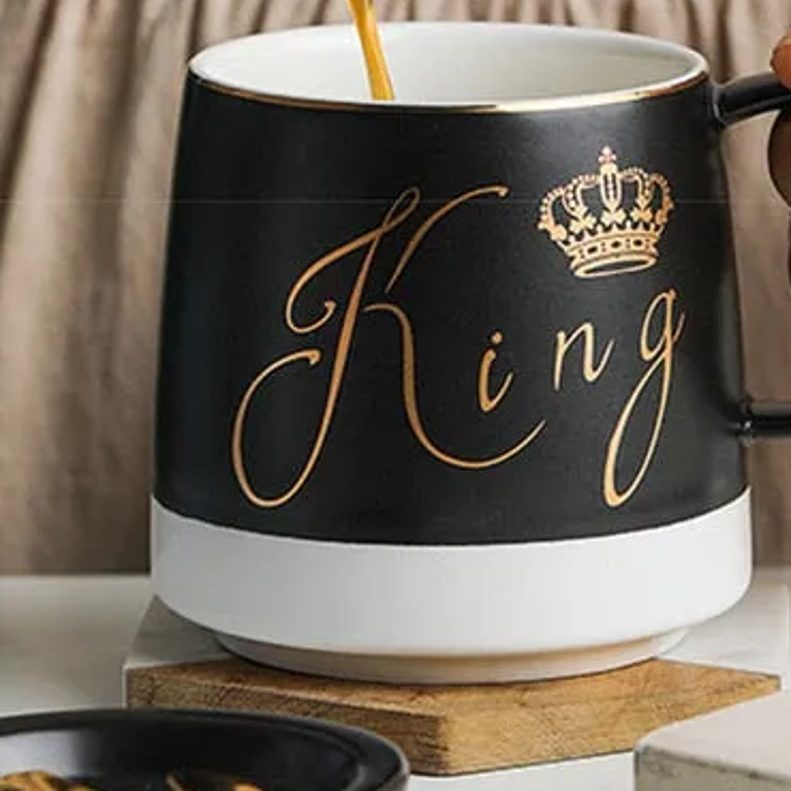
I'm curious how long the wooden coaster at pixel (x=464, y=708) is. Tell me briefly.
0.105 m, roughly.

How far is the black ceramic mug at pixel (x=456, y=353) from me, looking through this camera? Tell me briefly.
I'd estimate 0.733 m.

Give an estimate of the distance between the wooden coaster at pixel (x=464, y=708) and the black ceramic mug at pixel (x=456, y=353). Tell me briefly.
Close to 0.058 m.

